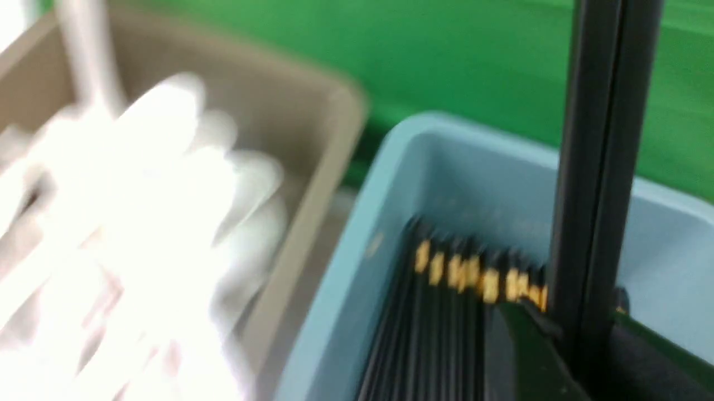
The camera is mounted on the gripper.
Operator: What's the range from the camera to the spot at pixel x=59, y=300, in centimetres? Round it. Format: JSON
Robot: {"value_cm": 25}
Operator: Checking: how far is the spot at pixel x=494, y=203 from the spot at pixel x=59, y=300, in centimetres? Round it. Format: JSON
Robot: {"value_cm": 25}
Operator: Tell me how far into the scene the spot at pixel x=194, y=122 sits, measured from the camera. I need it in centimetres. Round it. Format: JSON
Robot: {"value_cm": 30}
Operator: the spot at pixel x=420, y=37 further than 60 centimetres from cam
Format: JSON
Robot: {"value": false}
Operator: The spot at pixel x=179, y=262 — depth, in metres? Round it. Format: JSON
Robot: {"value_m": 0.26}
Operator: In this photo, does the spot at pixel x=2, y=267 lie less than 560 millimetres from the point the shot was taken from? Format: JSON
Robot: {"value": true}
